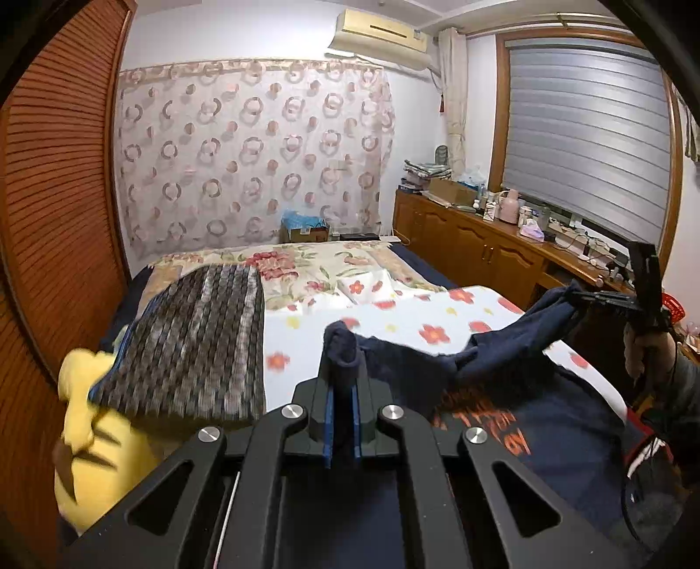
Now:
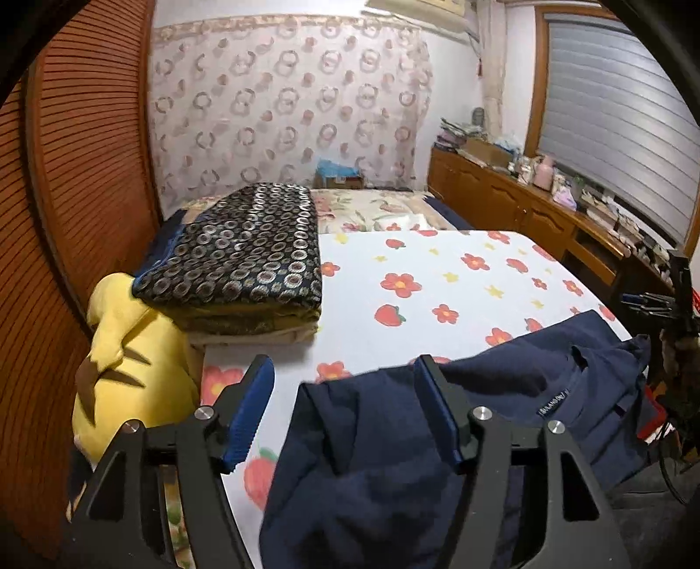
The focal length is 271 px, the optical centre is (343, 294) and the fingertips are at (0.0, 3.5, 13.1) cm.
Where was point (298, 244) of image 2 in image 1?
[239, 354]
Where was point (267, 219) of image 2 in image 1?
[211, 317]
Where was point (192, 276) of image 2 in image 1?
[139, 394]
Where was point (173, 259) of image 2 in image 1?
[123, 366]
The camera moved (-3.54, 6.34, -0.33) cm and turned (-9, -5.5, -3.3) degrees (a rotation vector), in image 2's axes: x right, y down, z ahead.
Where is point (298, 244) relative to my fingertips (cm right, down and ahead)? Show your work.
Match in image 1: (239, 354)
Lens distortion: too large to triangulate
Depth ≈ 26.6 cm
Right of the camera = (x - centre x) * depth / focal length = (298 - 343) * 26.6 / 271 = -4.4 cm
Down from the camera = (y - centre y) * depth / focal length = (244 - 294) * 26.6 / 271 = -4.9 cm
From the fingertips = (right, down, depth) - fingertips = (-4.4, -4.9, 26.6) - (0.0, 3.5, 13.1) = (-4.4, -8.4, 13.5) cm
Would closing now pinch that exact spot? no
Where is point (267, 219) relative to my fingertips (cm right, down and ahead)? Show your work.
Match in image 1: (211, 317)
Lens distortion: too large to triangulate
Depth ≈ 32.0 cm
Right of the camera ≈ -9.6 cm
Down from the camera ≈ -9.3 cm
From the fingertips = (right, down, depth) - fingertips = (-9.6, -9.3, 32.0) - (0.0, 3.5, 13.1) = (-9.6, -12.8, 18.9) cm
Would closing now pinch that exact spot? no
